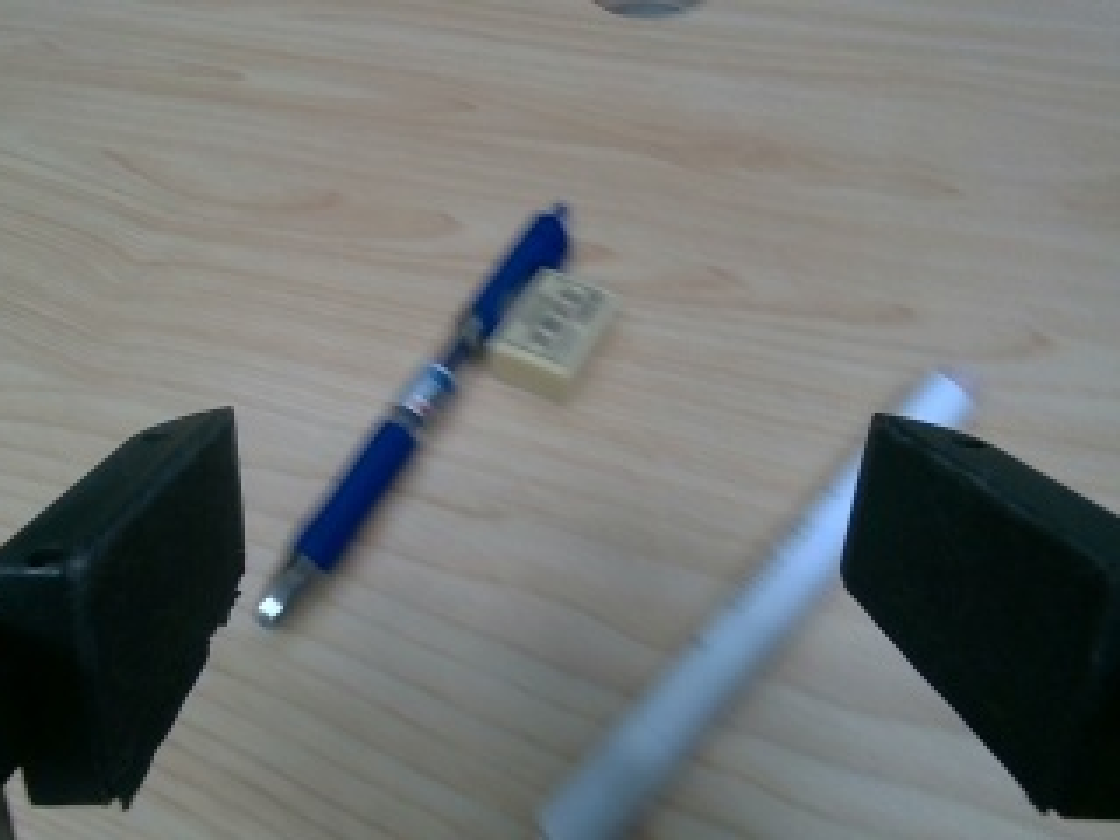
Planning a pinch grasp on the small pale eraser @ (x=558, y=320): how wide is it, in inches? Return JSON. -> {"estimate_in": 1}
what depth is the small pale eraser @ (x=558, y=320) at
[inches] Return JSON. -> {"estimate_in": 8}
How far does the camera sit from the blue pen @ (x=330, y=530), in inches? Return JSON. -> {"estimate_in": 7}
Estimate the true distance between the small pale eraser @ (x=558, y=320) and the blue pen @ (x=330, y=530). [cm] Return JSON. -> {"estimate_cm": 8}
